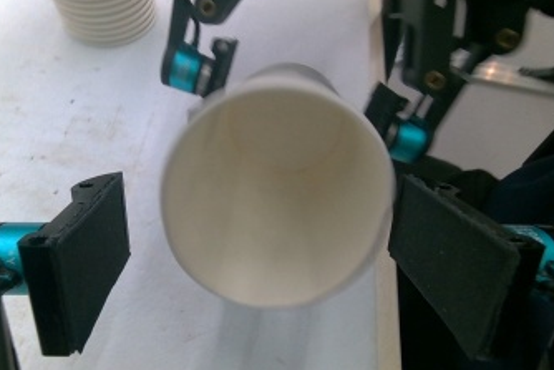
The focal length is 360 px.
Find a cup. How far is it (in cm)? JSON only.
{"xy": [108, 19], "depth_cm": 24.5}
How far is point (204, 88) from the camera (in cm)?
12.6
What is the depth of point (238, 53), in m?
0.263
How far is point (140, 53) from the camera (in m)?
0.261
